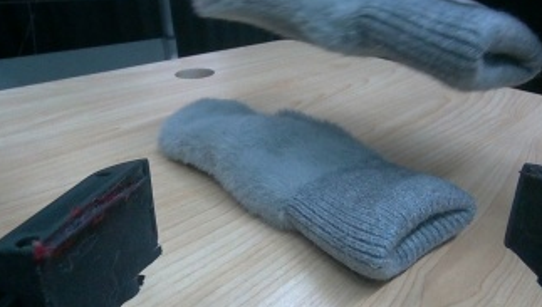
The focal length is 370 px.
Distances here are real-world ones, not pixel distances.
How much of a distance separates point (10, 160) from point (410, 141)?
1.019 feet

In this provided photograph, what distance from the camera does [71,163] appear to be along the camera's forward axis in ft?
0.907

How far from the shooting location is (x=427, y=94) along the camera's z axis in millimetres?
404

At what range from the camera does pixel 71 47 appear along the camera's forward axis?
138.1 cm

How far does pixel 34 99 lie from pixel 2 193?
198 millimetres

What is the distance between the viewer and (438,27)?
15.6cm

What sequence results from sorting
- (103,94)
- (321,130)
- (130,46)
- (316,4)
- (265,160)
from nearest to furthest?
(316,4), (265,160), (321,130), (103,94), (130,46)

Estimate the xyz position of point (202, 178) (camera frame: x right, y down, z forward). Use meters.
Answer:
(-0.047, 0.017, 0.254)

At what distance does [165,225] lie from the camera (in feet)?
0.688

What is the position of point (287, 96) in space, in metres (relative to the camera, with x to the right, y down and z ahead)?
(0.019, -0.062, 0.402)

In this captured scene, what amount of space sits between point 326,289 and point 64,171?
205mm

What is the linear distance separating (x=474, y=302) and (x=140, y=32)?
149.7 centimetres

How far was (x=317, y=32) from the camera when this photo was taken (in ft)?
0.643

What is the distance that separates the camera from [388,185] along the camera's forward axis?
179 millimetres

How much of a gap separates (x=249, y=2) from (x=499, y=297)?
202 mm

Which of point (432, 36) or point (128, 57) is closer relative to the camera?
point (432, 36)

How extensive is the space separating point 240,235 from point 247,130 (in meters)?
0.075

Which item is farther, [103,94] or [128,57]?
[128,57]

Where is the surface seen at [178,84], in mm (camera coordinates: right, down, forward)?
(-109, -81, 443)

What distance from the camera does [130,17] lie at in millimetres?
1395

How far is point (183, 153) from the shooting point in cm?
25.9

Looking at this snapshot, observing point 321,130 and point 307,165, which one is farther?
point 321,130

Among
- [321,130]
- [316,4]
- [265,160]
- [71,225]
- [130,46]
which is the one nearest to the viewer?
[71,225]
